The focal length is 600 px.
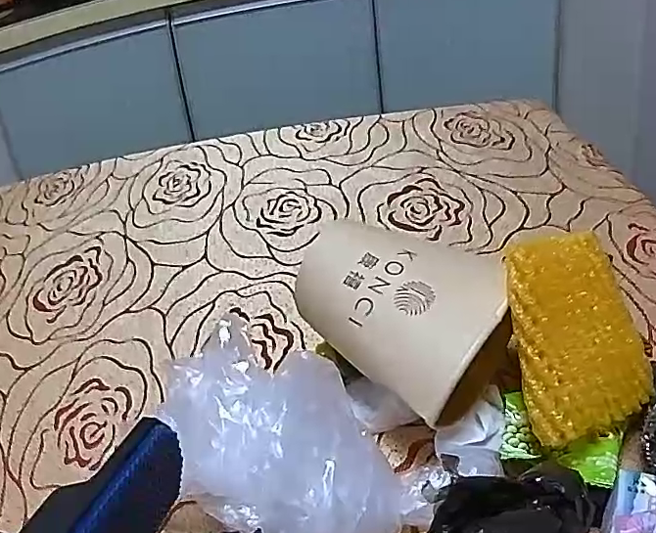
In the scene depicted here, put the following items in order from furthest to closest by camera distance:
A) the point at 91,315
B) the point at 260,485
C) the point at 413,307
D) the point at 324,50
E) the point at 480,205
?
1. the point at 324,50
2. the point at 480,205
3. the point at 91,315
4. the point at 413,307
5. the point at 260,485

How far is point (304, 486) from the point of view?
0.620 feet

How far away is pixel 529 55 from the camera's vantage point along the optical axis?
3.657 ft

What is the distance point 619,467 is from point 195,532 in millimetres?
178

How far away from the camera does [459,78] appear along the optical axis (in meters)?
1.123

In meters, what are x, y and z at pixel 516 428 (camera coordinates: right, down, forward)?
(0.075, 0.066, 0.230)

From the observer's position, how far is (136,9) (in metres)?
0.953

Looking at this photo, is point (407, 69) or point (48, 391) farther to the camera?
point (407, 69)

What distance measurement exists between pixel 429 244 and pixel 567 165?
250 mm

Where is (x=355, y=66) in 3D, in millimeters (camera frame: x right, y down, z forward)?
(45, -370, 1079)

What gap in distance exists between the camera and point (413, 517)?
0.678 ft

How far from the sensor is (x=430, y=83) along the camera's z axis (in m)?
1.119

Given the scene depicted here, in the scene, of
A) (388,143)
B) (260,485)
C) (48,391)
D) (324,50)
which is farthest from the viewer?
(324,50)

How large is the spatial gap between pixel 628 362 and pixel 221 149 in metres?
0.427

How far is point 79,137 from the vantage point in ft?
3.465

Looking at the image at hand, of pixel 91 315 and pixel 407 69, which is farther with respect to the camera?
pixel 407 69

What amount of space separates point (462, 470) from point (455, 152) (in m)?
0.330

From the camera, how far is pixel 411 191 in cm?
44.2

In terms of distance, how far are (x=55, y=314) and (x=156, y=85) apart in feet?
2.481

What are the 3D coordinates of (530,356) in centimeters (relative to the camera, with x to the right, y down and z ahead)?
(7.2, 3.3, 20.7)

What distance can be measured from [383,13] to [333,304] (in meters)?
0.922

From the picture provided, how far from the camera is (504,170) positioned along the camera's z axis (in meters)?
0.454
